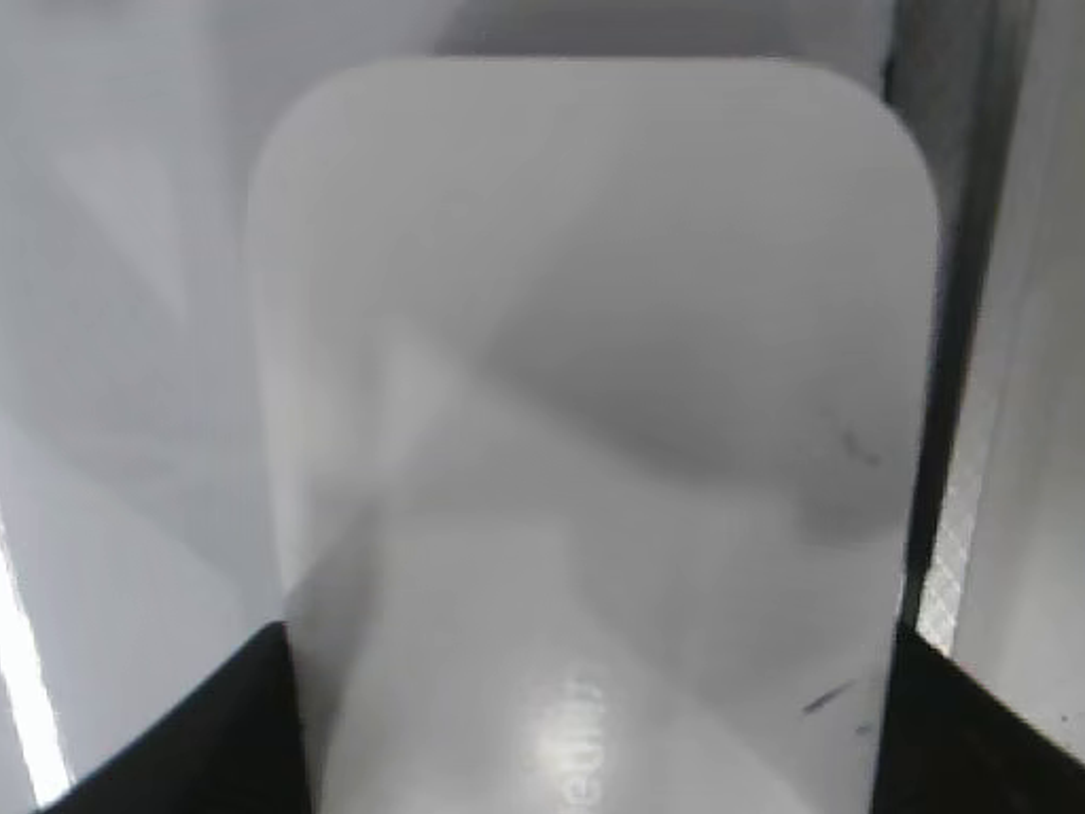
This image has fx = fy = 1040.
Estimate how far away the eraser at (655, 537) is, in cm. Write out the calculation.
Physical size: about 6.3 cm
Endpoints: (278, 537), (903, 537)
Apparent size = 903 - 278 = 625 px
Distance = focal length * physical size / apparent size = 1040 * 6.3 / 625 = 10.5 cm
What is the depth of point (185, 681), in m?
0.143
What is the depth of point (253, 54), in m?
0.108
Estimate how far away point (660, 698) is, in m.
0.110
